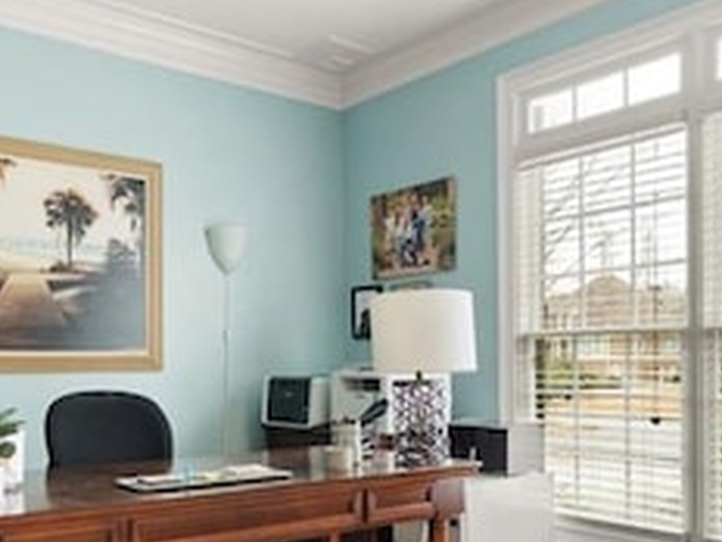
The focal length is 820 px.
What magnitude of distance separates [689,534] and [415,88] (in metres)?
2.58

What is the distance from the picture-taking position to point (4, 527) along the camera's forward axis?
1.73 meters

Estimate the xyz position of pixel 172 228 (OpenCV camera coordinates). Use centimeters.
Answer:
(-96, -19, 412)

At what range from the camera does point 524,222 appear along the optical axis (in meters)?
3.91

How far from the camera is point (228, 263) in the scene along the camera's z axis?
4.22 meters

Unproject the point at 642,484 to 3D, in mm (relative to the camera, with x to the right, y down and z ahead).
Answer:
(1130, 879, 3299)

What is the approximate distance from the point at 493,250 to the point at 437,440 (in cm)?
129

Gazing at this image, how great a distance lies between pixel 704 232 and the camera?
10.6 ft

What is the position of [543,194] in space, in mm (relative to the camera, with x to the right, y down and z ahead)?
(821, -325, 3888)

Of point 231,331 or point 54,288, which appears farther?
point 231,331

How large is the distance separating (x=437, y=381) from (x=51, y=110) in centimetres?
214

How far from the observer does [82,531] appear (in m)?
1.85

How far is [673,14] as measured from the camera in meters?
3.39

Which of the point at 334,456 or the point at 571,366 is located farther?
the point at 571,366

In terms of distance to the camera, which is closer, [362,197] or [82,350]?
[82,350]

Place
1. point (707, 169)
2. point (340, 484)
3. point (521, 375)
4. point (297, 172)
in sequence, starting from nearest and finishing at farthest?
point (340, 484) < point (707, 169) < point (521, 375) < point (297, 172)

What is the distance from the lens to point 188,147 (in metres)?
4.22

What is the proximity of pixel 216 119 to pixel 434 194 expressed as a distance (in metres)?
1.20

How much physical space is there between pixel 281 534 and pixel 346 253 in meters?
2.71

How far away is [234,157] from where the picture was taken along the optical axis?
174 inches

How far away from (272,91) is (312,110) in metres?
0.30

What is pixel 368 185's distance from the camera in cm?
472

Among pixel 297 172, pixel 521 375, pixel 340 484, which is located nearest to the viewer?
pixel 340 484
